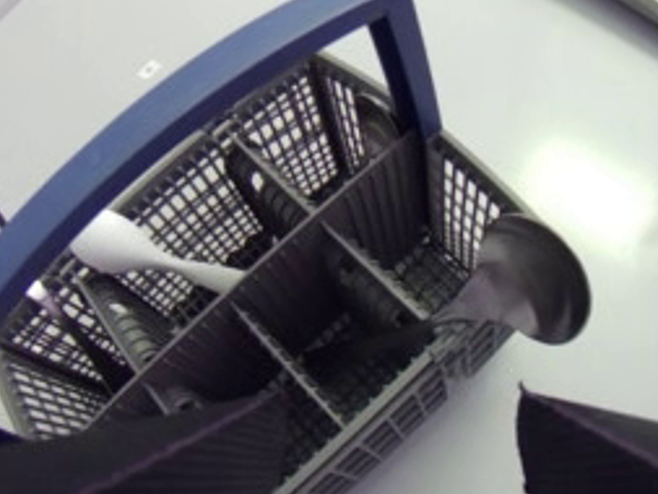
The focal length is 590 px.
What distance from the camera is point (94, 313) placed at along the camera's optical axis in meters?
0.25

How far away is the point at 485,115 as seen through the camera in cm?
38.3

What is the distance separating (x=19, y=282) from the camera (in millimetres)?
138

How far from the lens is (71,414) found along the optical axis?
27.4 centimetres

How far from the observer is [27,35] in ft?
1.74

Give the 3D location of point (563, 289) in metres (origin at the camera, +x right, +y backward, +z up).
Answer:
(0.063, -0.150, -0.012)

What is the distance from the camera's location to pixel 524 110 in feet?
1.24

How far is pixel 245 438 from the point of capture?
9.0 centimetres

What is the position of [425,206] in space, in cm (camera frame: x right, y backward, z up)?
(5.0, -30.3, 2.1)

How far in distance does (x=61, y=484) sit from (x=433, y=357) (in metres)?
0.17

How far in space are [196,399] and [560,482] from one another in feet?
0.65

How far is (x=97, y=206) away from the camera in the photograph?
14.3 centimetres

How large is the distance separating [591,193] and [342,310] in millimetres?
173

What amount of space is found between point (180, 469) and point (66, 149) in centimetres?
44.0

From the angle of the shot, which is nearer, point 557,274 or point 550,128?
point 557,274

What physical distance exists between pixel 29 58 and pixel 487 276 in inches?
20.50

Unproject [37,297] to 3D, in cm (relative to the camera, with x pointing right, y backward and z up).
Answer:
(-13.4, -24.7, -2.3)

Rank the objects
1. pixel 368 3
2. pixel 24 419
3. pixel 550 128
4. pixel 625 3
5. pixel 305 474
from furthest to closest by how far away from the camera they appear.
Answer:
pixel 625 3 → pixel 550 128 → pixel 24 419 → pixel 305 474 → pixel 368 3

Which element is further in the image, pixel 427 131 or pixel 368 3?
pixel 427 131

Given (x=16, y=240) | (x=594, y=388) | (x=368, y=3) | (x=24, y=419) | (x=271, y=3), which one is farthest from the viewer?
(x=271, y=3)

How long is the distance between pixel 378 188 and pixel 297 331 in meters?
0.09

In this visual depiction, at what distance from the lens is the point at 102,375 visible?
272 millimetres
